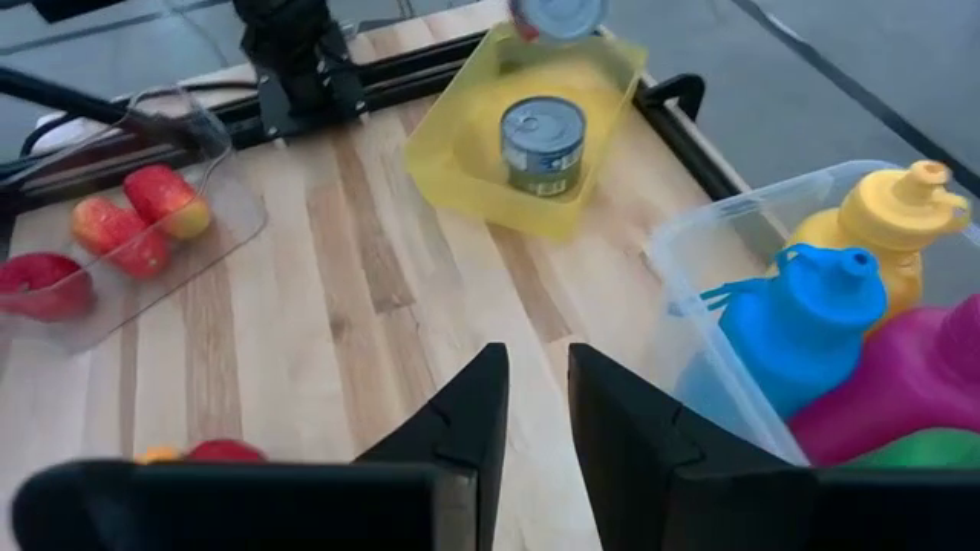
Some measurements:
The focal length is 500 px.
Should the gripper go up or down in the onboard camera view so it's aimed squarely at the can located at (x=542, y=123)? Up
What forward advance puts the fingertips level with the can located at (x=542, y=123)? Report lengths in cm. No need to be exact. 43 centimetres
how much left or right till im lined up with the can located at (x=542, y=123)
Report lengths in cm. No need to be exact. Right by 4 centimetres
